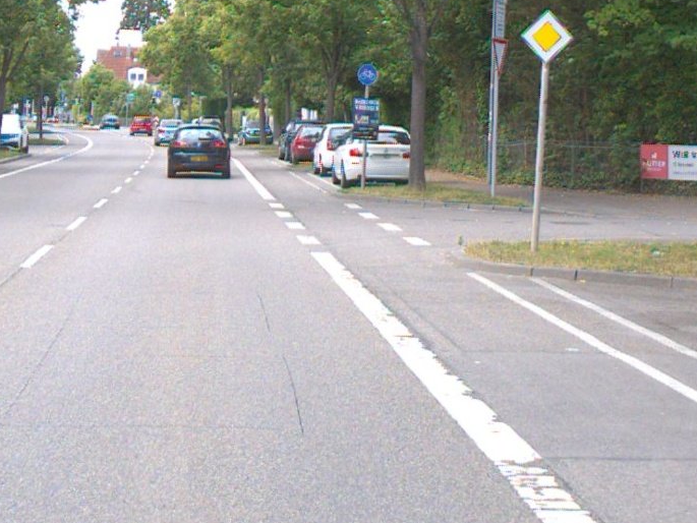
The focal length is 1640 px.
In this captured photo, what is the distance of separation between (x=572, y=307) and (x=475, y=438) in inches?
240

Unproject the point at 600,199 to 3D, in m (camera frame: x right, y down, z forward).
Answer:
(4.97, -1.17, 32.84)

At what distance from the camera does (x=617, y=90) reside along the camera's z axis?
3714cm

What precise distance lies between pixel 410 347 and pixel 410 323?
1.43 metres

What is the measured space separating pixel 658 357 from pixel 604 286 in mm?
4974

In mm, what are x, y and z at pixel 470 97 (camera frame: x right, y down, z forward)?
(3331, -4290, 45059)

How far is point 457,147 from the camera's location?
48193 millimetres

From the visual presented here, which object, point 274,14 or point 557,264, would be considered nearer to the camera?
point 557,264

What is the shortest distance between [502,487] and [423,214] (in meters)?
21.4

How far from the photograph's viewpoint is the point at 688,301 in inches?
587

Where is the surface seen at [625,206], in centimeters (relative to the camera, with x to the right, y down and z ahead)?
(522, -101, 3151)

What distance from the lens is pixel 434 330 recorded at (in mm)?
12621

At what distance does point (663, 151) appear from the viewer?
35.4 meters

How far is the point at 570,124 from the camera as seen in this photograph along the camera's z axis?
1645 inches

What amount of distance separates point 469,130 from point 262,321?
33908 mm

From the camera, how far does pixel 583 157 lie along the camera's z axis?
37.3m

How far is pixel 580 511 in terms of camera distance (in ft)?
22.4

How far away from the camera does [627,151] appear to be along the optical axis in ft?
118

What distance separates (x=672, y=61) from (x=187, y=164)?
1415cm
